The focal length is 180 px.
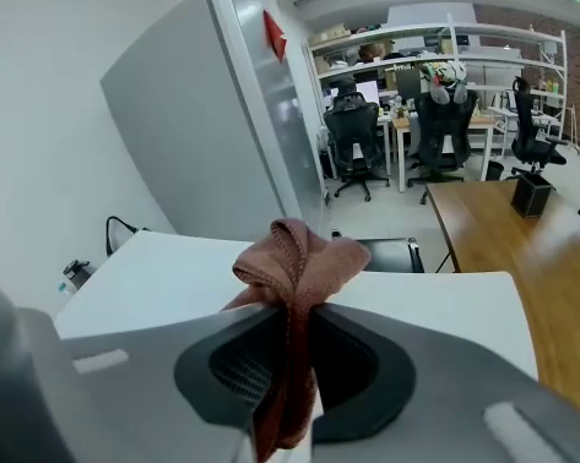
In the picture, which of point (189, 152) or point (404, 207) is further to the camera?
point (404, 207)

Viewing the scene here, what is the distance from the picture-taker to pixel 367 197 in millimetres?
1927

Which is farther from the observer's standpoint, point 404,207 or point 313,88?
point 313,88

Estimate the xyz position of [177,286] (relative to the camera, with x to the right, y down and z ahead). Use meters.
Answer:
(-0.134, 0.067, 0.204)

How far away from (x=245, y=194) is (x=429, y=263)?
4.529 feet

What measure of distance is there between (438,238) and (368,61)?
2.58 m

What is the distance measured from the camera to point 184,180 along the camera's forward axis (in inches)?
21.65

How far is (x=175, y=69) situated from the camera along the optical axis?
32.7cm

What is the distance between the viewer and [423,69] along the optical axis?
0.87 metres

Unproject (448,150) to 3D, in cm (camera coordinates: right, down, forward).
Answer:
(133.9, -66.3, 115.7)

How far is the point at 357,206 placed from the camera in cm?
192.6

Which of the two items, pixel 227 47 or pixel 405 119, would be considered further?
pixel 405 119

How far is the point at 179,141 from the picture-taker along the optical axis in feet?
1.51

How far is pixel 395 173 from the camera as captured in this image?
7.008 feet

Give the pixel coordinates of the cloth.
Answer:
(297, 257)

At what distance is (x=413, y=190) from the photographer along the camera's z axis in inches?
70.75

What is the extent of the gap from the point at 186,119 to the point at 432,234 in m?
1.78

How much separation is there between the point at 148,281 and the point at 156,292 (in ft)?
0.12
